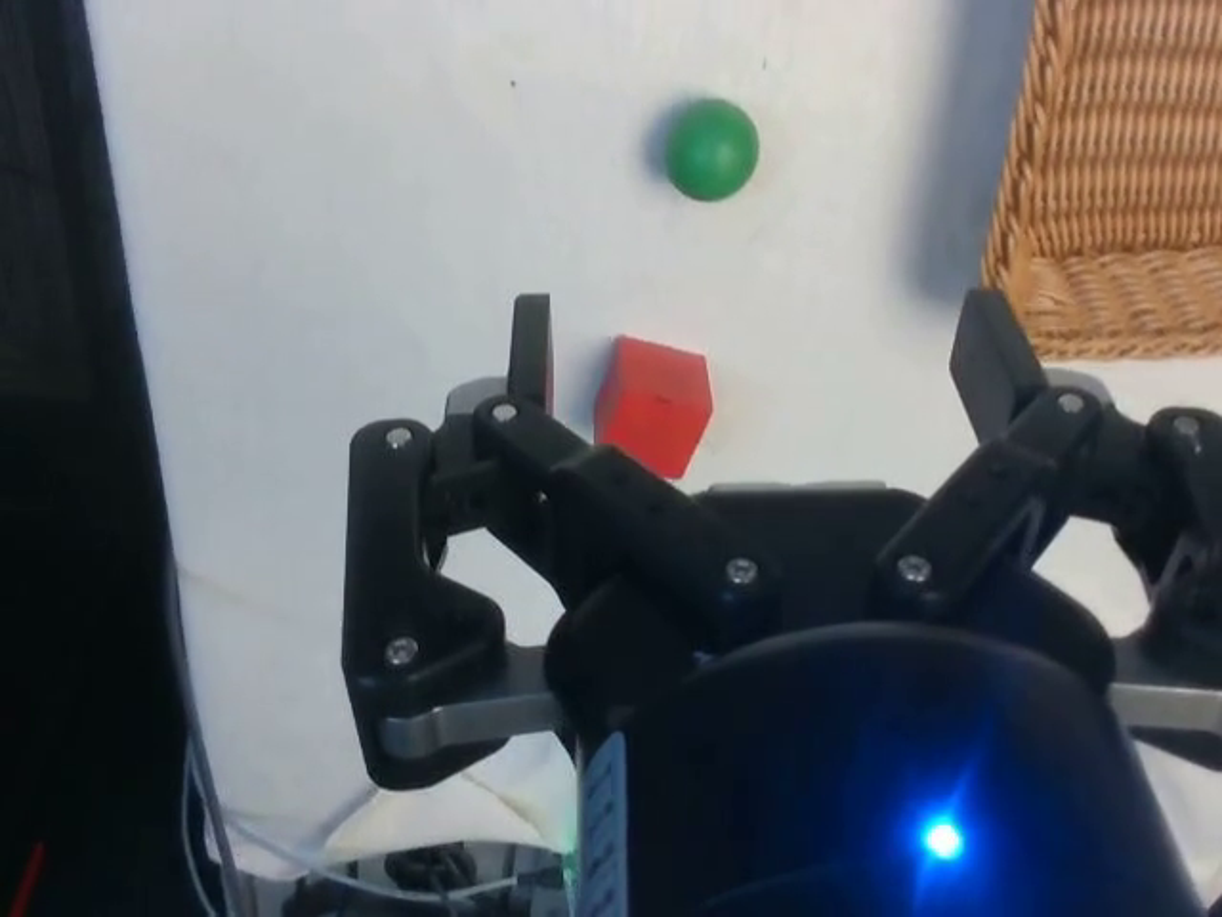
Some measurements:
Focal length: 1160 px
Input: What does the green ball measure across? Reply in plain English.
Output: In reality, the green ball is 4.0 cm wide.
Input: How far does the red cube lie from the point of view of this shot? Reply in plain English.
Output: The range from the camera to the red cube is 58.0 cm.
